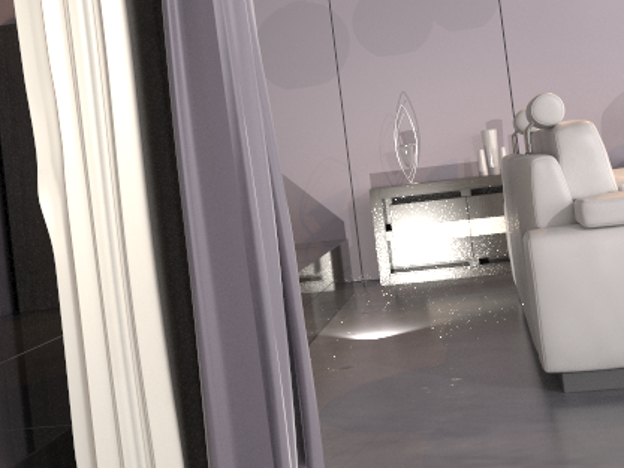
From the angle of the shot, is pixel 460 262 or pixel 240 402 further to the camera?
pixel 460 262

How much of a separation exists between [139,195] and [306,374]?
747mm

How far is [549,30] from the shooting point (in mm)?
7882

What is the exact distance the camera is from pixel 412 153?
7769 millimetres

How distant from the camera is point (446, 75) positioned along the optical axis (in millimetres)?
7974

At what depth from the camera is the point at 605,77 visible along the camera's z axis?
7.87 meters

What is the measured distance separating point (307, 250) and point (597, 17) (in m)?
2.41

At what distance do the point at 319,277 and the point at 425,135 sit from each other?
7.28 ft

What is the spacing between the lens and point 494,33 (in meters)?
7.92

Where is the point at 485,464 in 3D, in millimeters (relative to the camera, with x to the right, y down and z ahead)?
(385, 514, 3075)

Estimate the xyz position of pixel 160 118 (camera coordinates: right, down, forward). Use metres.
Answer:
(-0.29, -0.22, 2.53)

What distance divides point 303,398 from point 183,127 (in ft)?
2.70

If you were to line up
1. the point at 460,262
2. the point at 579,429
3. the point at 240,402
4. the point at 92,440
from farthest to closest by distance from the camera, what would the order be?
the point at 460,262 > the point at 579,429 > the point at 240,402 > the point at 92,440

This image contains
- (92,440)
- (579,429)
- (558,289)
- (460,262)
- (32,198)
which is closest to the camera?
(92,440)

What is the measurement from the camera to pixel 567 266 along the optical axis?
3.78m

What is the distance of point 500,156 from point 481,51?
2.24 feet

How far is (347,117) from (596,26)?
1542 millimetres

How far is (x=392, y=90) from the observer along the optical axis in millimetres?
8017

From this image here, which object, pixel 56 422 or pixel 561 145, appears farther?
pixel 561 145

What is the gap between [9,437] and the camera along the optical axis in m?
2.30

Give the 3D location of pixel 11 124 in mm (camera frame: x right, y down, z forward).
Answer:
(-1120, -405, 4856)

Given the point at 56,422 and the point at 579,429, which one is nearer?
the point at 56,422

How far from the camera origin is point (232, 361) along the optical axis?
237cm
